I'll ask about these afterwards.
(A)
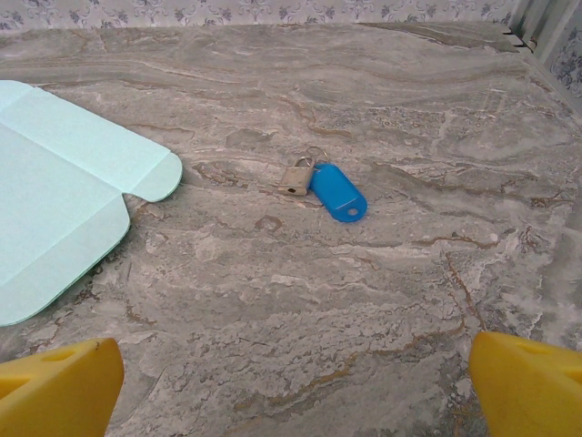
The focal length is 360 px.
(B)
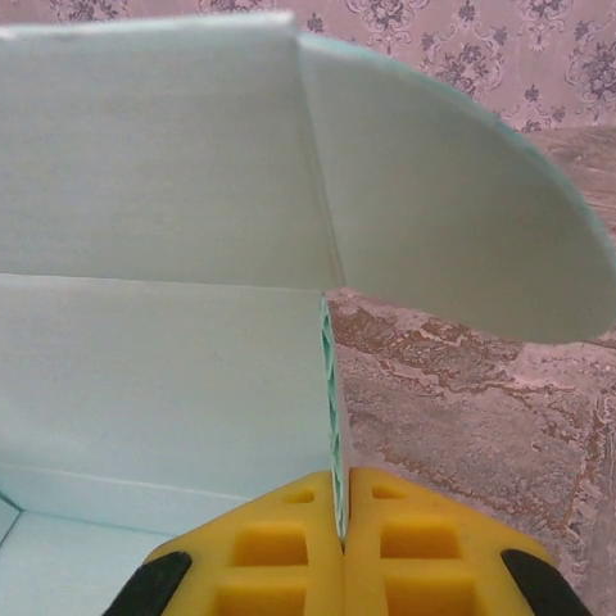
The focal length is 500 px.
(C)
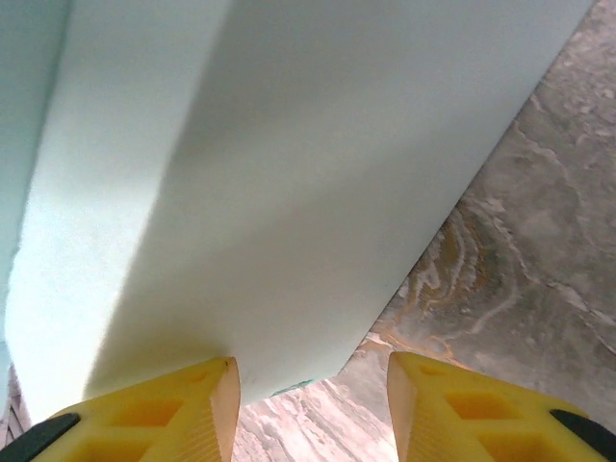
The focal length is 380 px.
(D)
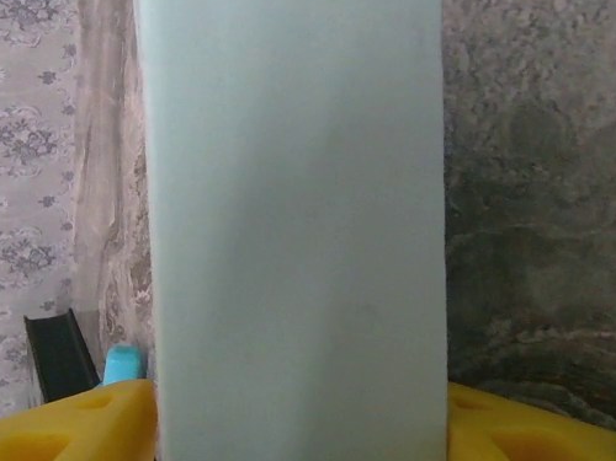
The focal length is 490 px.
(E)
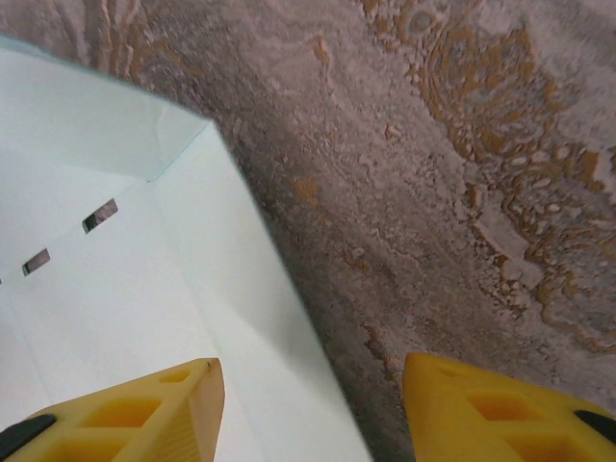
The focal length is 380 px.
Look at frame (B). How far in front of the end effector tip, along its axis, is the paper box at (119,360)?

About 18 millimetres

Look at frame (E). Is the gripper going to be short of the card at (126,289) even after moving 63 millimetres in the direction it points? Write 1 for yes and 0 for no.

0

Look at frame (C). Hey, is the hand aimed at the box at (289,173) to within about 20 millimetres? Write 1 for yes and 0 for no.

0

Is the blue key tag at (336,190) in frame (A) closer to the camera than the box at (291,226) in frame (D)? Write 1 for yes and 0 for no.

0

